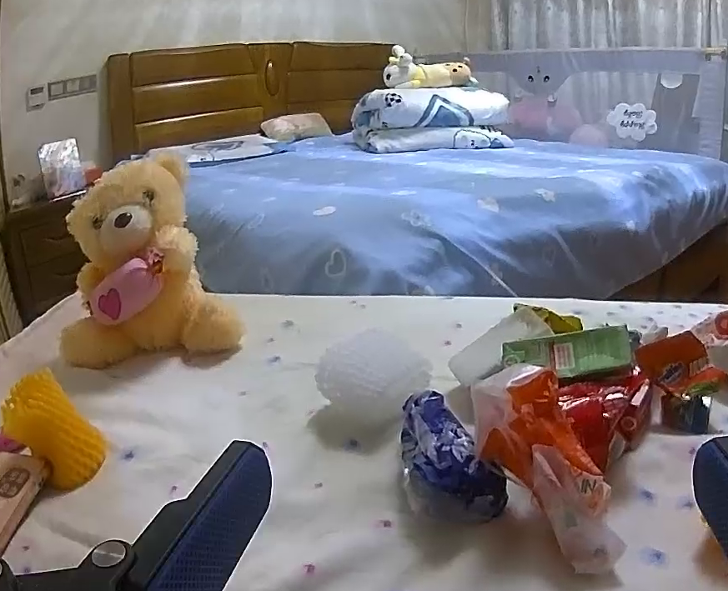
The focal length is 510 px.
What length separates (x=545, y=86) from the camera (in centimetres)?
226.4

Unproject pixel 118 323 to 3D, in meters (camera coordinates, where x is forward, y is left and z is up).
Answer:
(0.540, 0.283, -0.030)

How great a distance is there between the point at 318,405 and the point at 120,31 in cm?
248.2

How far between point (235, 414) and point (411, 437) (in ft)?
0.57

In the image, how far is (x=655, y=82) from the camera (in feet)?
5.91

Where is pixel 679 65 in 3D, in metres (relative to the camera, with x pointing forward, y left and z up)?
(1.693, -1.256, 0.984)

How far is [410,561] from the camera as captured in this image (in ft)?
0.86

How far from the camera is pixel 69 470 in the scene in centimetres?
33.4

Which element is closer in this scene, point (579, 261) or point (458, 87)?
point (579, 261)

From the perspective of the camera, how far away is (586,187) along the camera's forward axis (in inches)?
41.56

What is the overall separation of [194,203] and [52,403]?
96.8 cm

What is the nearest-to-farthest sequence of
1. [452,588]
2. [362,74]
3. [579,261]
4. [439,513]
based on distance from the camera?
[452,588] < [439,513] < [579,261] < [362,74]

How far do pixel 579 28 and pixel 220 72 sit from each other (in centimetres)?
214.0

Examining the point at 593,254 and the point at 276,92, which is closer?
the point at 593,254

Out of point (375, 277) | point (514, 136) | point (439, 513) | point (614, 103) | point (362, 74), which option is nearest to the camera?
point (439, 513)

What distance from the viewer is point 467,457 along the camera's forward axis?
281mm

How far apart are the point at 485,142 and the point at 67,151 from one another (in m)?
1.84

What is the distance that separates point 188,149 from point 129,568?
2.39m

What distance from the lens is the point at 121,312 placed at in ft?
1.65

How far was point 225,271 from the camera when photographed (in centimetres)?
94.8

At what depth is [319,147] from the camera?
7.619 ft

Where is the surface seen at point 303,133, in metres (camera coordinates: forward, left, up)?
(2.579, 0.335, 0.826)

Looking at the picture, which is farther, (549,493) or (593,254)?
(593,254)
